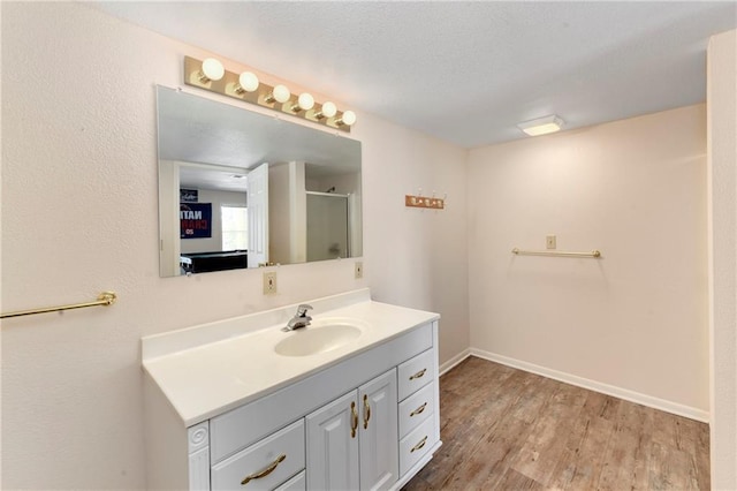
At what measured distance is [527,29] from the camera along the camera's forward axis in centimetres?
126

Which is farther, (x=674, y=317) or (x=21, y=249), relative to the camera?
(x=674, y=317)

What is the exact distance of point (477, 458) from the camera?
182cm

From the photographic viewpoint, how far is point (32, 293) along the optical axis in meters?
1.04

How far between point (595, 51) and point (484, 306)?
2.23m

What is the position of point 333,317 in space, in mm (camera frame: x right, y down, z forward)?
(-196, 402, 1784)

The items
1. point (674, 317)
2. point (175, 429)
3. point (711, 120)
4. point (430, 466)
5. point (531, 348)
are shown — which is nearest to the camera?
point (175, 429)

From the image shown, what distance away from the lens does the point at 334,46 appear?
1365mm

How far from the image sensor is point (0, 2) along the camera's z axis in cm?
99

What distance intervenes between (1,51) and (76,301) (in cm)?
81

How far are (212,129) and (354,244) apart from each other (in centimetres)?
101

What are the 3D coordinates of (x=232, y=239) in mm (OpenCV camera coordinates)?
(-639, -30, 1498)

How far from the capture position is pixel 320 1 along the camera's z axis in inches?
43.5

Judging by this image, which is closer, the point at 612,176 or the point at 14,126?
the point at 14,126

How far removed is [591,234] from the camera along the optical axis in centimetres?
248

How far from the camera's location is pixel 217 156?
145cm

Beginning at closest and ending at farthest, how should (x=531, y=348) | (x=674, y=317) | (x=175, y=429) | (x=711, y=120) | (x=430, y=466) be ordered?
(x=175, y=429) → (x=711, y=120) → (x=430, y=466) → (x=674, y=317) → (x=531, y=348)

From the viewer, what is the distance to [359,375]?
1.33 meters

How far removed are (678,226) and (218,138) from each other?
2865mm

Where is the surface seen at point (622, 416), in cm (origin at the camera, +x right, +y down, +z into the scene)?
(172, 116, 217)

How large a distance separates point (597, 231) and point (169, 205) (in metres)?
2.81

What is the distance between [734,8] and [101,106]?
2.32 m

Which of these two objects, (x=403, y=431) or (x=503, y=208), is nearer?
(x=403, y=431)
